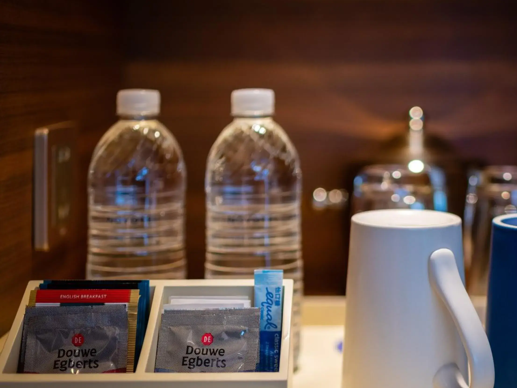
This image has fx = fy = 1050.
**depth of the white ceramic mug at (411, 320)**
55.9cm

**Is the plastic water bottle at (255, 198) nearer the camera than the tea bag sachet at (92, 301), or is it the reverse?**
the tea bag sachet

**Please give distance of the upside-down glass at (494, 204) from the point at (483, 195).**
1.1cm

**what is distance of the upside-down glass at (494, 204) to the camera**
76.2cm

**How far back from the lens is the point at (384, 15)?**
85.5cm

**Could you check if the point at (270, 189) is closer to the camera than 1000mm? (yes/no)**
yes

